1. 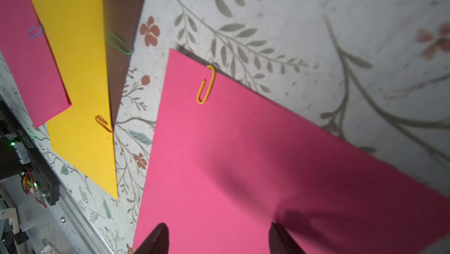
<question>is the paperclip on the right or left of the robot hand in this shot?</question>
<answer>Left</answer>
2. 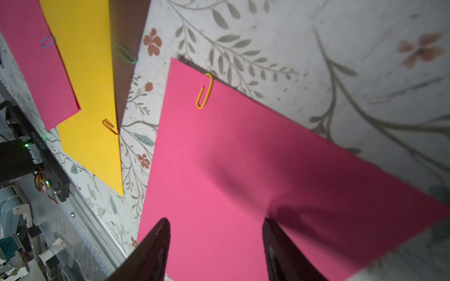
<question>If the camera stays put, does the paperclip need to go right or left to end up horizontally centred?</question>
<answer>Right</answer>
